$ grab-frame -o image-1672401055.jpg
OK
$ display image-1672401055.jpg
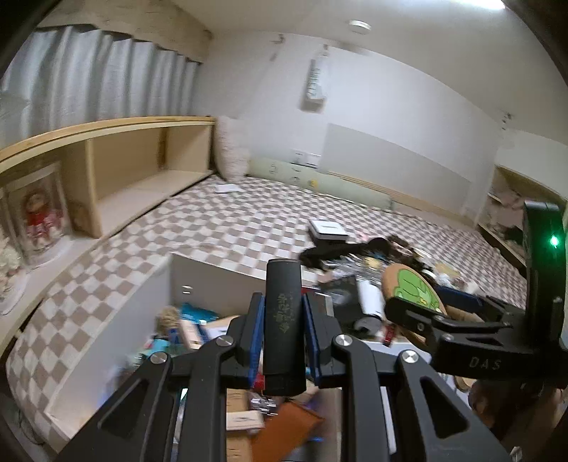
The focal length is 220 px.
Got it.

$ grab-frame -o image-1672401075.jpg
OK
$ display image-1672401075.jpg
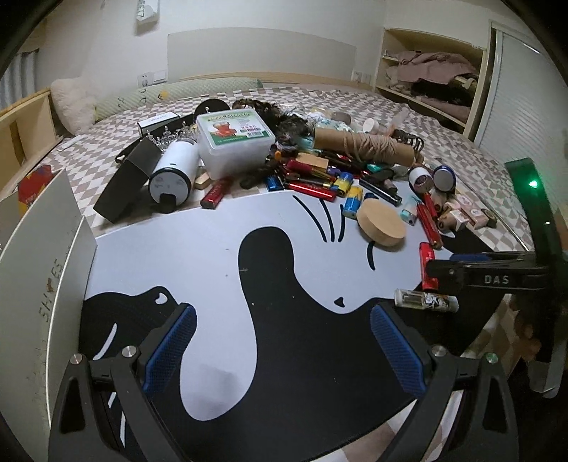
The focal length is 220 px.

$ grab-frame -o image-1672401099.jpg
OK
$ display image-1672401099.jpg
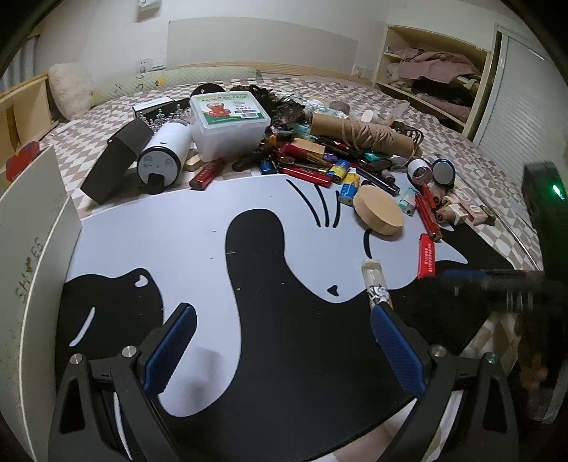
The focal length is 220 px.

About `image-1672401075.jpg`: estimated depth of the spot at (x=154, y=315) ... 164 mm
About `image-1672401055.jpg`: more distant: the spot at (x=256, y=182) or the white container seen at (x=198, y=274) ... the spot at (x=256, y=182)
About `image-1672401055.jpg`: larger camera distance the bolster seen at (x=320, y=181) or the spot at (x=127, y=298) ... the bolster seen at (x=320, y=181)
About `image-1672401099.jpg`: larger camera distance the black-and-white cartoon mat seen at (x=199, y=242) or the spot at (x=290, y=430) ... the black-and-white cartoon mat seen at (x=199, y=242)
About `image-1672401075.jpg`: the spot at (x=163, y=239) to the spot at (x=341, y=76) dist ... 1540 mm
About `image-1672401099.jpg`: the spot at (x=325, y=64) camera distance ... 1027 mm
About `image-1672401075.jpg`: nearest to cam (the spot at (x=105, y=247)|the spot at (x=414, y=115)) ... the spot at (x=105, y=247)
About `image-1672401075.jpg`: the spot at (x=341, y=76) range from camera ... 1116 mm
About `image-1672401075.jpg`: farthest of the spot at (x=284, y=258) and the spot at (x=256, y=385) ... the spot at (x=284, y=258)
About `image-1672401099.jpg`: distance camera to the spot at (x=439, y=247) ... 227 mm
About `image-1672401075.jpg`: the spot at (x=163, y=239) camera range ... 230 mm
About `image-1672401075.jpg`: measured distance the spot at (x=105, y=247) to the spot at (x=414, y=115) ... 1376 mm
